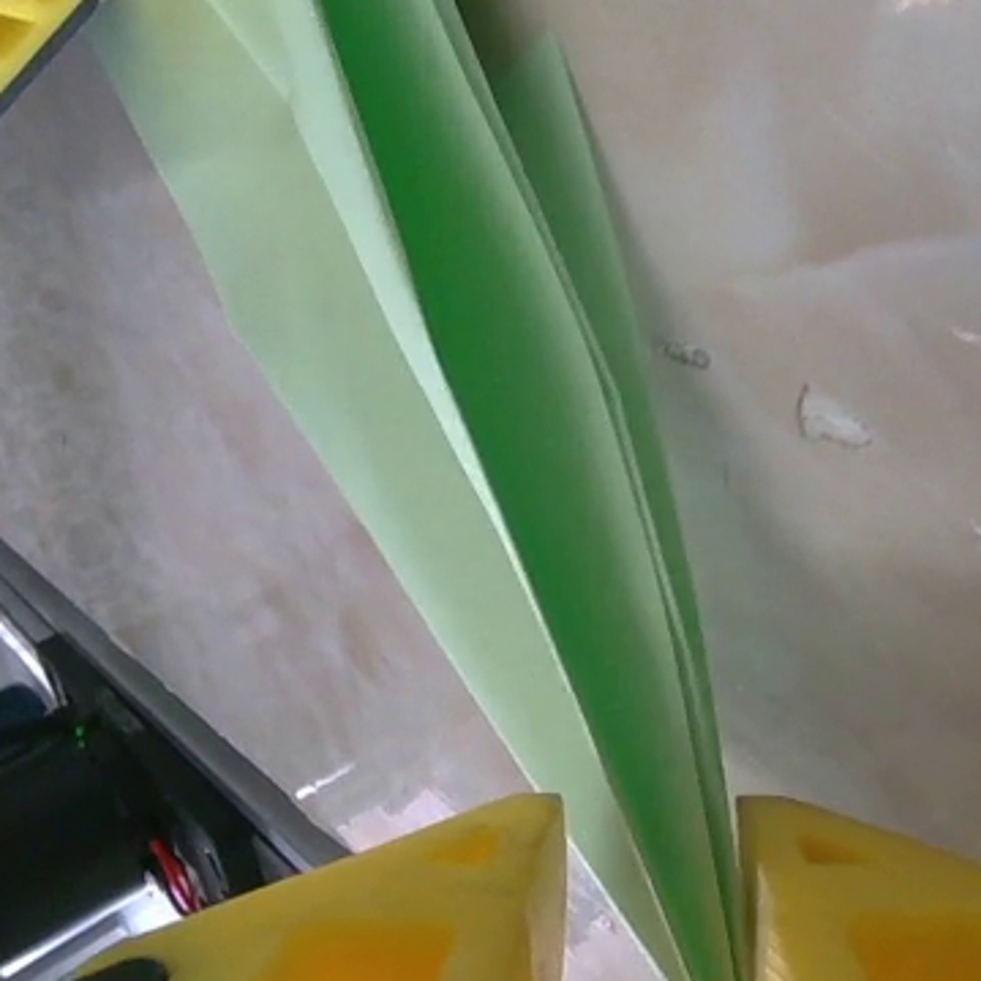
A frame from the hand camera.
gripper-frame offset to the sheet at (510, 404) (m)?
0.013 metres to the left, 0.031 metres up, 0.026 metres forward
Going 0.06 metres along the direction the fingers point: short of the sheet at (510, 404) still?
no
